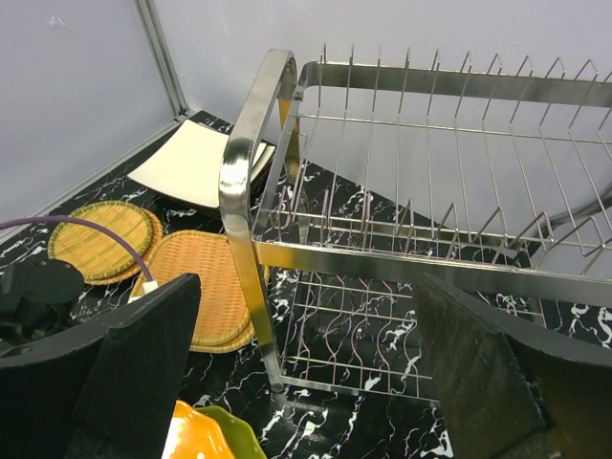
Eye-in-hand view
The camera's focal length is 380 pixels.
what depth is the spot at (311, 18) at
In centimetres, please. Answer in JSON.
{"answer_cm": 60.1}
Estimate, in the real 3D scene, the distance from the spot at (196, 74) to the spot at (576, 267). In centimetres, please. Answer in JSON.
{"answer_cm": 87.7}
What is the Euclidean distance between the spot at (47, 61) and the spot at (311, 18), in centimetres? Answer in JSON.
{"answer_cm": 52.3}
